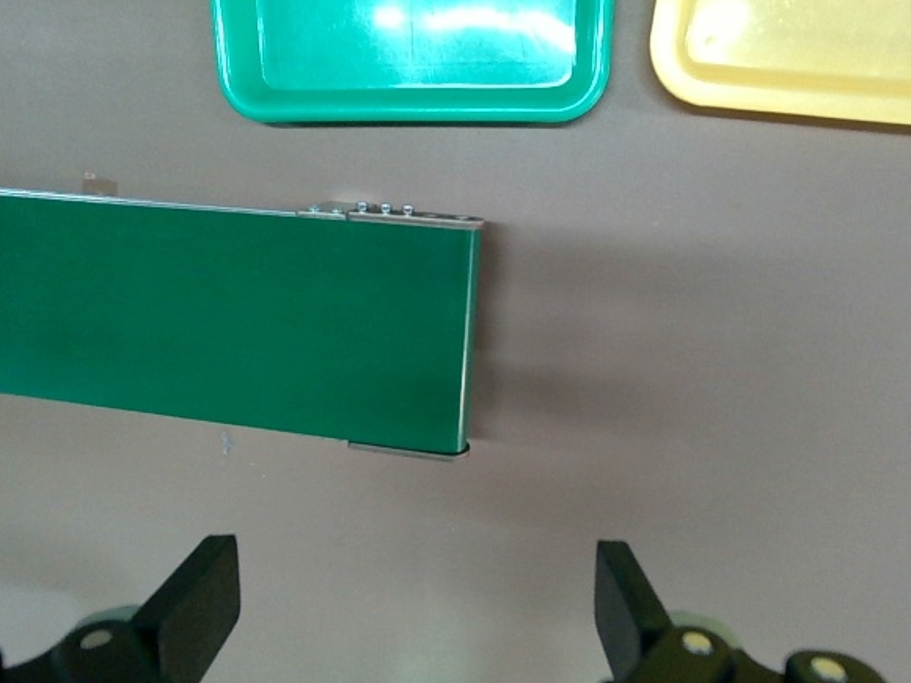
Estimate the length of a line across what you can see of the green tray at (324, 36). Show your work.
Physical size ≈ 25.2 cm
Edge pixels: (215, 38), (610, 38)
Size in the image = 610 - 215 = 395 px
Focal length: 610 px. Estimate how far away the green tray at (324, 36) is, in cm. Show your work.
Depth = focal length * physical size / size in the image = 610 * 25.2 / 395 = 38.9 cm
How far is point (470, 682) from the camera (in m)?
0.56
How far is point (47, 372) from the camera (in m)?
0.44
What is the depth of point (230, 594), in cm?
14.6
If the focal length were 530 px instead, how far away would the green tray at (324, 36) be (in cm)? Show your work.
Depth = focal length * physical size / size in the image = 530 * 25.2 / 395 = 33.8 cm
